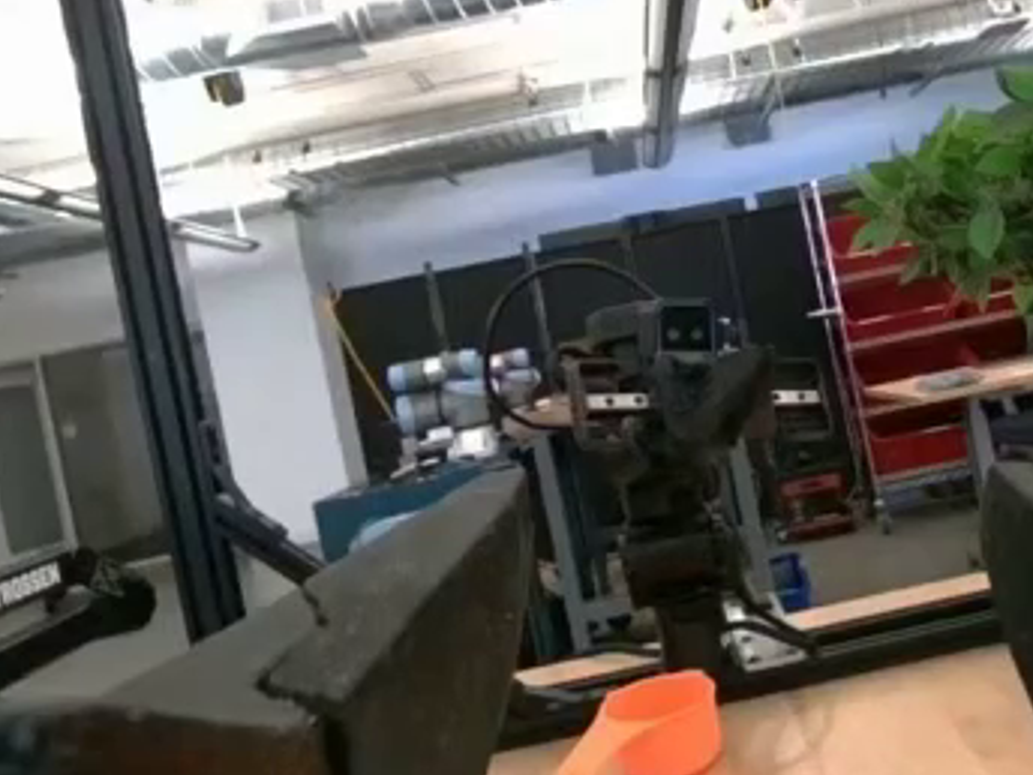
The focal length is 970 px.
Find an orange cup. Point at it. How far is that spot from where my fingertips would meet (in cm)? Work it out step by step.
Where the fingertips would meet: at (753, 503), depth: about 10.9 cm
Orange cup: at (659, 722), depth: about 65.0 cm
Ahead = object depth - fingertip depth = 65.0 - 10.9 = 54.1 cm
Right of the fingertips: about -1.1 cm
Down from the fingertips: about 24.0 cm
Distance = sqrt(ahead^2 + right^2 + down^2) = sqrt(54.1^2 + (-1.1)^2 + 24.0^2) = 59.2 cm
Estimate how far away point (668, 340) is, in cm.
67.4
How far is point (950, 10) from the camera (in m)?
4.942
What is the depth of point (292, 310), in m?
5.154
